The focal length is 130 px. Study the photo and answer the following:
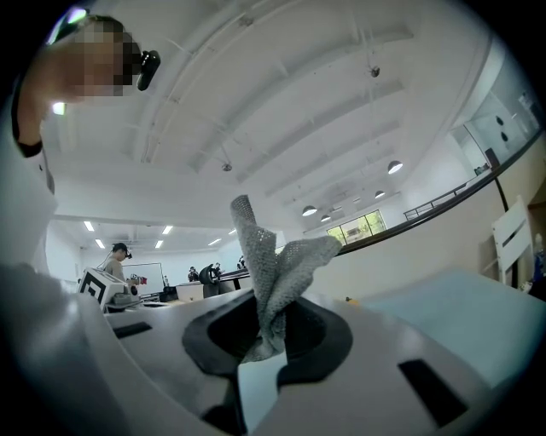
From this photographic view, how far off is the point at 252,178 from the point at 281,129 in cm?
173.5

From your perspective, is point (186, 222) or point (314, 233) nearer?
point (186, 222)

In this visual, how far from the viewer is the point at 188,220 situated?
102.99 inches

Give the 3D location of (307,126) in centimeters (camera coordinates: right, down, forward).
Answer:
(83.7, -235.8, 267.4)

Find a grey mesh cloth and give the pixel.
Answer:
(271,273)

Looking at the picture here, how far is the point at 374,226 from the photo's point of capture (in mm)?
5040

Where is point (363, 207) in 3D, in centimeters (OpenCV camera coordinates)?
(422.7, -70.8, 528.3)

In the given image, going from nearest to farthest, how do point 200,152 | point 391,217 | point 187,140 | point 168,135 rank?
point 168,135, point 187,140, point 200,152, point 391,217

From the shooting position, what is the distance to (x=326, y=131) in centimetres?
280.8

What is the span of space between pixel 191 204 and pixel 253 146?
2037 mm

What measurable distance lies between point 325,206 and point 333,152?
2.929 metres

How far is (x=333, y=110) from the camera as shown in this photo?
2299 mm

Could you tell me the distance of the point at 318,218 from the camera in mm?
6392

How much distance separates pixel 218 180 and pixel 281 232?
130.97 inches

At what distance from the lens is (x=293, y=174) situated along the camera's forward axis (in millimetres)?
4332

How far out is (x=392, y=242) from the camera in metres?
0.433

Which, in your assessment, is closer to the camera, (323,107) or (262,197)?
(323,107)

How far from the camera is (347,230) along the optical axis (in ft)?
18.604
